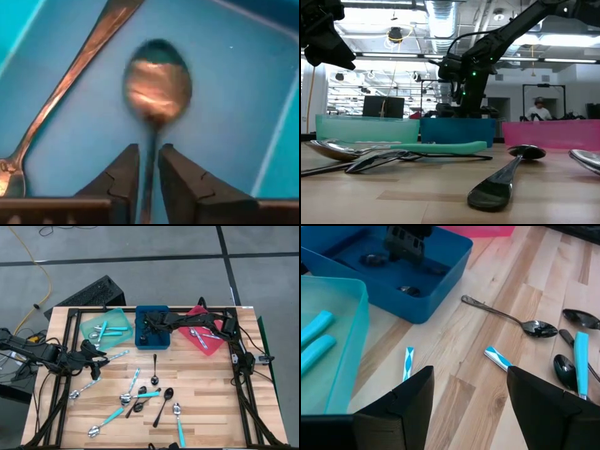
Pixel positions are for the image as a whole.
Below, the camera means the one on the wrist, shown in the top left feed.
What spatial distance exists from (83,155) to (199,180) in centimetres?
7.5

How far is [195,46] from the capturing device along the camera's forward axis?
140 mm

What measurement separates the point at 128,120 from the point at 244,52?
83 mm

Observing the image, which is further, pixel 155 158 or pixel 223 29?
pixel 223 29

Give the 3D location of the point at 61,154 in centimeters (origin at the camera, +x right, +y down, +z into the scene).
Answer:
(-5.1, 2.4, 12.2)

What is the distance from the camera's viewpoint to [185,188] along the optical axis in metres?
0.07

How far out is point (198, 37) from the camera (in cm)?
14.1

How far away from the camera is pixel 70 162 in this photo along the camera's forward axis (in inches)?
4.79

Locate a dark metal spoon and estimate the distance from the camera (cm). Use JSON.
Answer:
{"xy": [156, 81], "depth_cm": 12.3}

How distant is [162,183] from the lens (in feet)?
0.30

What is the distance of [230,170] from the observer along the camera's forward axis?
128 millimetres

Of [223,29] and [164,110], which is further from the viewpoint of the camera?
[223,29]

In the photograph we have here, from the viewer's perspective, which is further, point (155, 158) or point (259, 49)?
point (259, 49)

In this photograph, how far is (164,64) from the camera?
0.415 ft

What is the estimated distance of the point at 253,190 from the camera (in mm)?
127

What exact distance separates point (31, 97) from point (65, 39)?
0.136 feet

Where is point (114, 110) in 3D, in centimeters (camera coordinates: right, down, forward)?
(-2.0, -0.1, 12.9)

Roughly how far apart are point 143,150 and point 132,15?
0.08 metres
